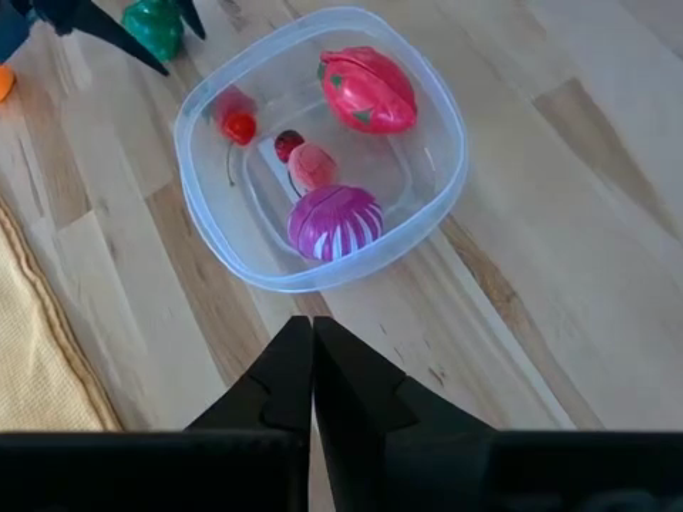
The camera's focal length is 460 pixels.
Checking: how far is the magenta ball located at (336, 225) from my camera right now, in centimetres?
Roughly 26.3 cm.

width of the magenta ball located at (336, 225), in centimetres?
Approximately 5.6 cm.

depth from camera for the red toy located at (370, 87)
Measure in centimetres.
27.1 cm from the camera.

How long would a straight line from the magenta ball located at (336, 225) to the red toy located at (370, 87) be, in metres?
That's roughly 0.085 m.

